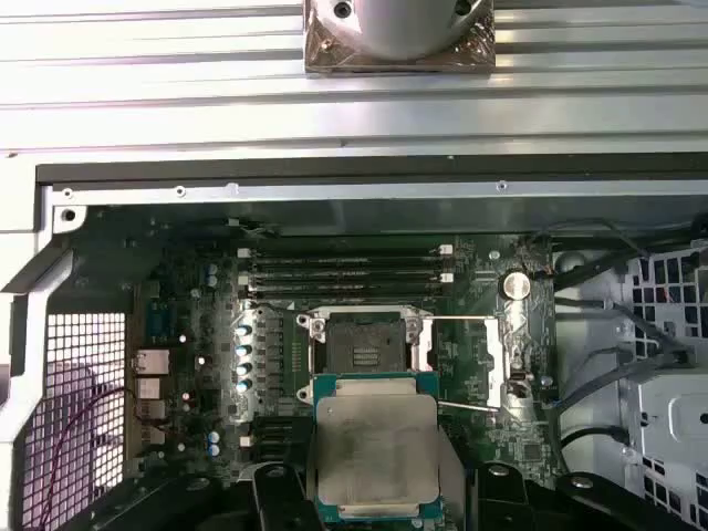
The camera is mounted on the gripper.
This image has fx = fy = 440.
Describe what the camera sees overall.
The camera looks down into an open metal computer case with a green motherboard inside. A processor with a silver metal lid is near the gripper at the bottom, just below an open socket. Dark cables run along the right side, and a ridged silvery surface lies across the top.
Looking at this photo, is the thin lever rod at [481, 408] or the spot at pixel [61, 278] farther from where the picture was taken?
thin lever rod at [481, 408]
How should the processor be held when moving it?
Gently by its edges.
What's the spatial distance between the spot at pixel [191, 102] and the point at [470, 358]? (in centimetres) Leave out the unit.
31.0
